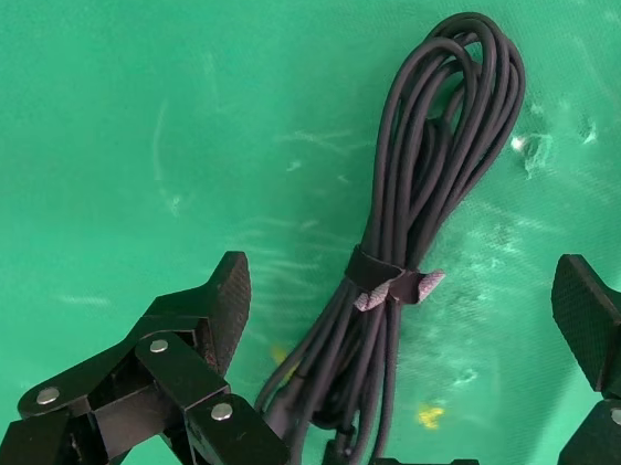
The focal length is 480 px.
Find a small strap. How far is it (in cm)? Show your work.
Position in the image: (376, 276)
Endpoints: (345, 273), (424, 298)
Size in the image = sqrt((424 - 345)^2 + (298 - 273)^2) = 83 px
Physical size ≈ 2.9 cm
Distance from the camera = focal length * physical size / size in the image = 480 * 2.9 / 83 = 16.8 cm
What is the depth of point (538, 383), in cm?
20.0
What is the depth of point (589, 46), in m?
0.17
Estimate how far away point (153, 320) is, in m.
0.12
